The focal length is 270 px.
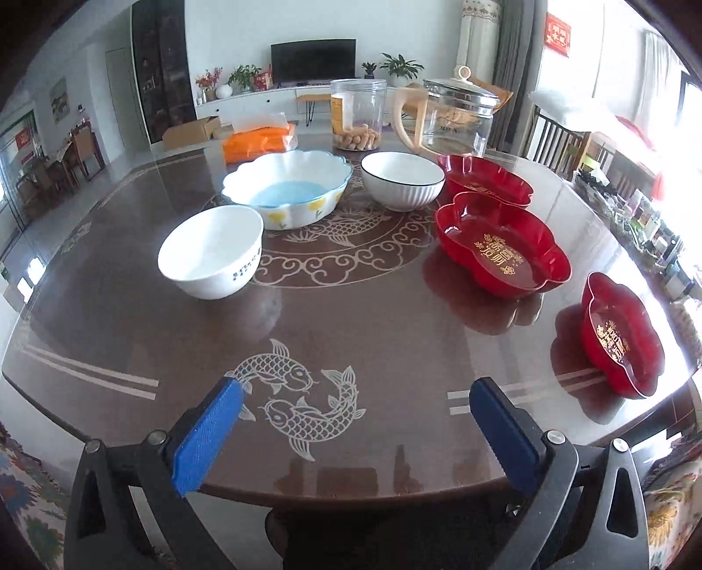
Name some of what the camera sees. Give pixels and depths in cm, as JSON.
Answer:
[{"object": "glossy fish-patterned table", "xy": [334, 333], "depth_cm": 23.6}]

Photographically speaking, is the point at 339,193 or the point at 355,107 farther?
the point at 355,107

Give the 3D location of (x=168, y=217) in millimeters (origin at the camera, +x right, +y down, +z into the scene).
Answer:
(-311, -141, 357)

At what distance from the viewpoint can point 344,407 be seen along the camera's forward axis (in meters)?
0.195

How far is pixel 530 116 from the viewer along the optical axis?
1.584m

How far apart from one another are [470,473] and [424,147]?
547 millimetres

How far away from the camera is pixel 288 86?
6.958 ft

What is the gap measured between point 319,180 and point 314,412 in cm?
33.0

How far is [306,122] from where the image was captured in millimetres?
2286

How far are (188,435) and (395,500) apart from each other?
0.511ft

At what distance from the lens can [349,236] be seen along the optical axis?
320 millimetres

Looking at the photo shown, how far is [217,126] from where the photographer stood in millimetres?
2193

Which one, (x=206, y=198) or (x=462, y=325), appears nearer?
(x=462, y=325)

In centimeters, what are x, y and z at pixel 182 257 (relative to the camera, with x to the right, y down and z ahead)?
(-18.4, -4.7, 24.4)

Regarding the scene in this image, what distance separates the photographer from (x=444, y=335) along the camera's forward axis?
23.8cm

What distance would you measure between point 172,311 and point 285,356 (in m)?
0.144

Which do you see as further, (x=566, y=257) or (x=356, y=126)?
(x=356, y=126)

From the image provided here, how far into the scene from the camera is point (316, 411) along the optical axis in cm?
19.3
